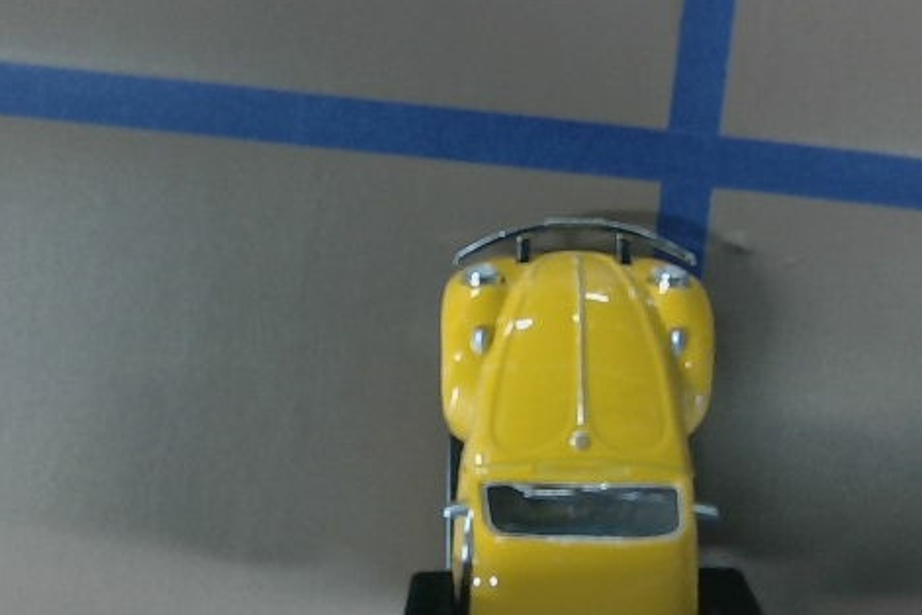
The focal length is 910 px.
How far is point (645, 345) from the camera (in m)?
0.15
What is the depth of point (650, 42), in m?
0.17
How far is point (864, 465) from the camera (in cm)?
17.9
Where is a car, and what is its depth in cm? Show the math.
Position in the image: (578, 341)
Opposite edges: (451, 494), (691, 494)
Span in pixels = 691 - 451 = 240 px
True span: about 3.8 cm
Depth = focal length * true span / span in pixels = 910 * 3.8 / 240 = 14.4 cm
